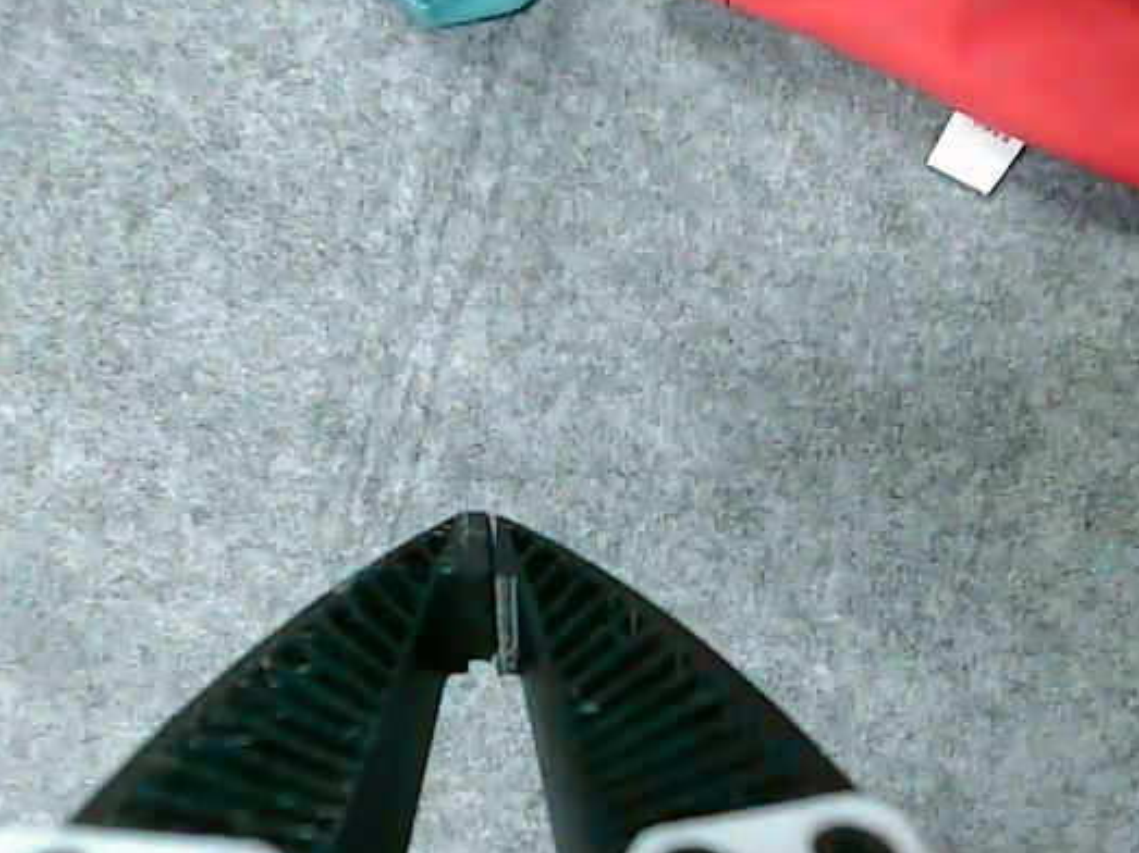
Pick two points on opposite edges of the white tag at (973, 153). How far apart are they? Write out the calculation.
Physical size ≈ 1.5 cm
Endpoints: (940, 137), (1006, 170)
Apparent size = sqrt((1006 - 940)^2 + (170 - 137)^2) = 74 px
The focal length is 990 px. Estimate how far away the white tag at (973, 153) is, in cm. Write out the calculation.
Depth = focal length * physical size / apparent size = 990 * 1.5 / 74 = 20.1 cm
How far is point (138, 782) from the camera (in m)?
0.08
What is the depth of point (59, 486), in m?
0.22
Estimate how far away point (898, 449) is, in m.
0.20
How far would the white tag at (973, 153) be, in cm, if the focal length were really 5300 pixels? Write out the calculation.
Depth = focal length * physical size / apparent size = 5300 * 1.5 / 74 = 107.4 cm
